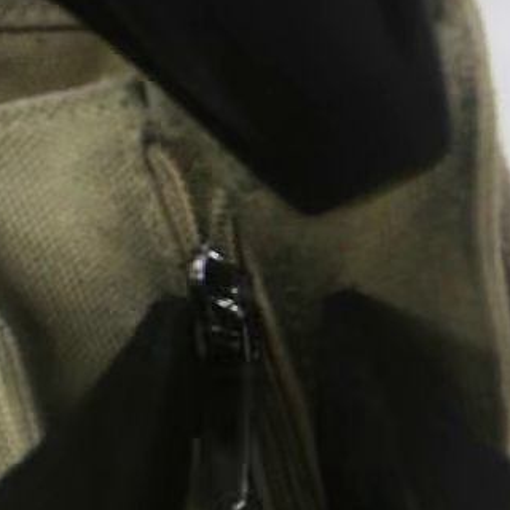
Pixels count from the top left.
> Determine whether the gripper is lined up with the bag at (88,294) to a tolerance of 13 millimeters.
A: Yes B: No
B
